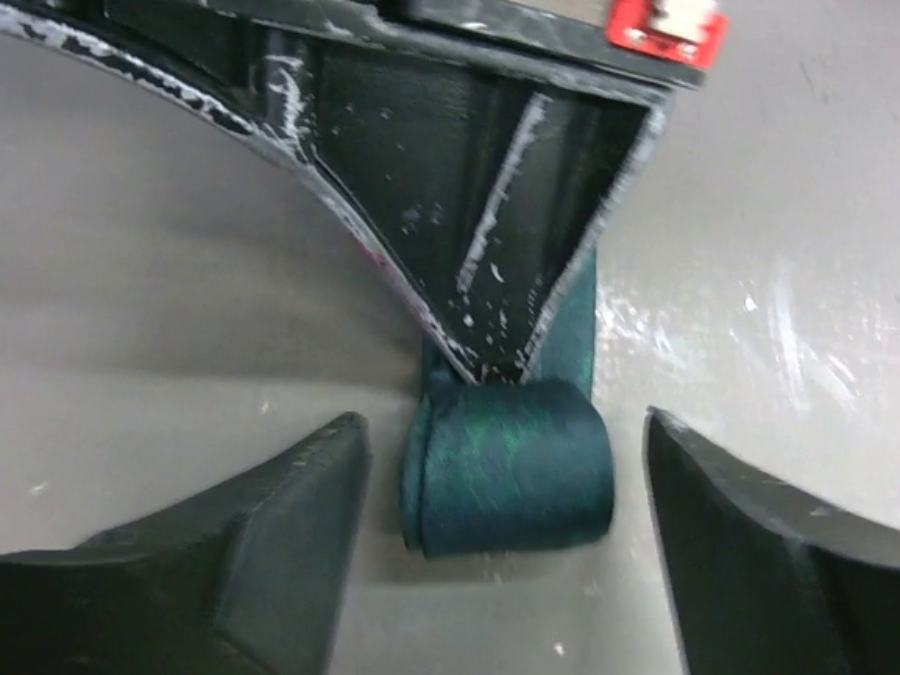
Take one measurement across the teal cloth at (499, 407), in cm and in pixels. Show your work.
Physical size ≈ 4.0 cm
Opposite edges: (417, 413), (590, 402)
Apparent size = √((590 - 417)² + (413 - 402)²) = 173 px
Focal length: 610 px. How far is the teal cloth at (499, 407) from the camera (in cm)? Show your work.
Depth = focal length × physical size / apparent size = 610 × 4.0 / 173 = 14.1 cm
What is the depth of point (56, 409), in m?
0.14
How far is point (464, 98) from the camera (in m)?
0.10
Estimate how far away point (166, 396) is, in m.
0.15
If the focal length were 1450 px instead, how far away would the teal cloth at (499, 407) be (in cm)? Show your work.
Depth = focal length × physical size / apparent size = 1450 × 4.0 / 173 = 33.5 cm
